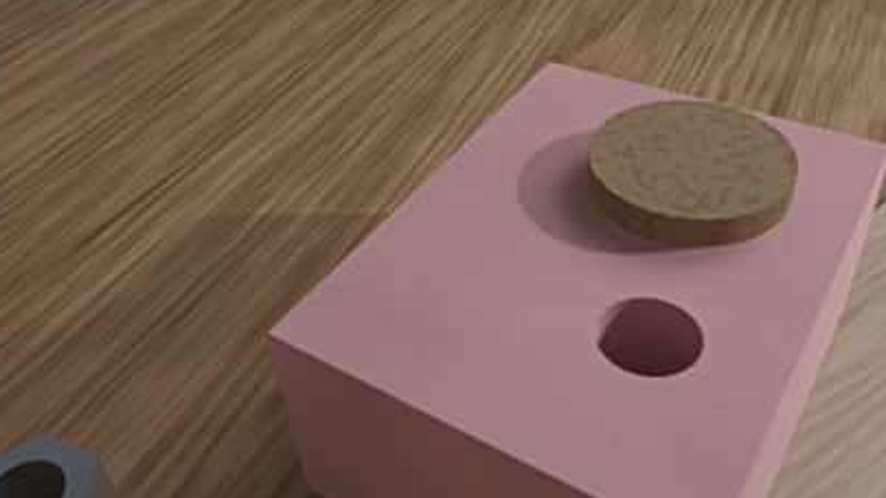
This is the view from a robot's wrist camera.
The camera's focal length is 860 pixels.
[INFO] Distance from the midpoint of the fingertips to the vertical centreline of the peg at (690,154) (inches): 5.5
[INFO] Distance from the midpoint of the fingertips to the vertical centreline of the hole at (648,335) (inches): 3.4
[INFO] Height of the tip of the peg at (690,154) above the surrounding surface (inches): 0.3
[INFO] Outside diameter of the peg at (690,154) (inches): 1.9
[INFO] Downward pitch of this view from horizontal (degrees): 42
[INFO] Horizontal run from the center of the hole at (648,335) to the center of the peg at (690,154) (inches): 2.1
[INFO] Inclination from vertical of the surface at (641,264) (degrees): 90
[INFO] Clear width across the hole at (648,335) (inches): 0.9
